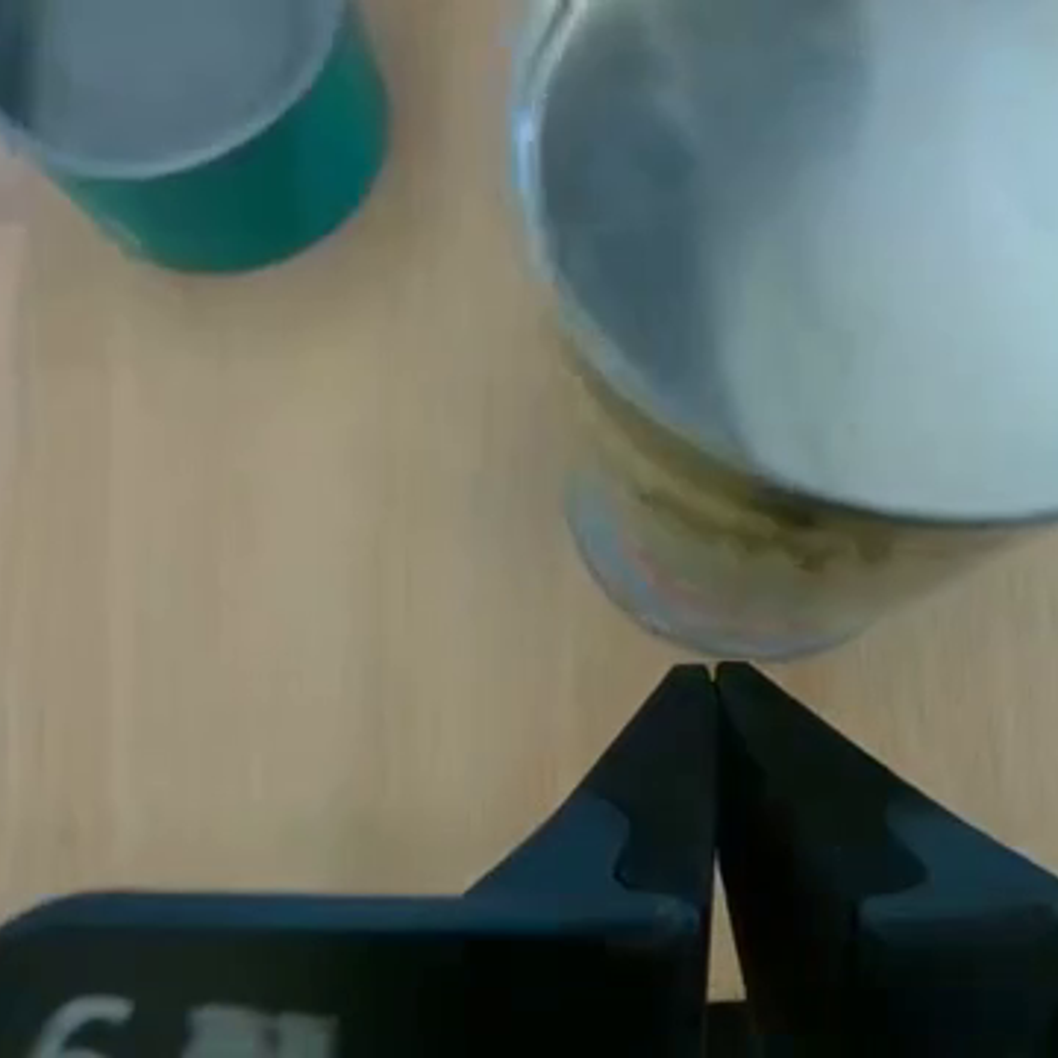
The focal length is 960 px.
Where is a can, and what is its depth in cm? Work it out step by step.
Pixel: (198, 113)
Edge pixels: (1, 136), (386, 136)
Apparent size = 386 - 1 = 385 px
Real size ~ 6.4 cm
Distance from the camera = focal length * real size / apparent size = 960 * 6.4 / 385 = 16.0 cm
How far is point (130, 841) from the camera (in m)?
0.16
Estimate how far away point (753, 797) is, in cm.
8.0
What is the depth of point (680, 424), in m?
0.08
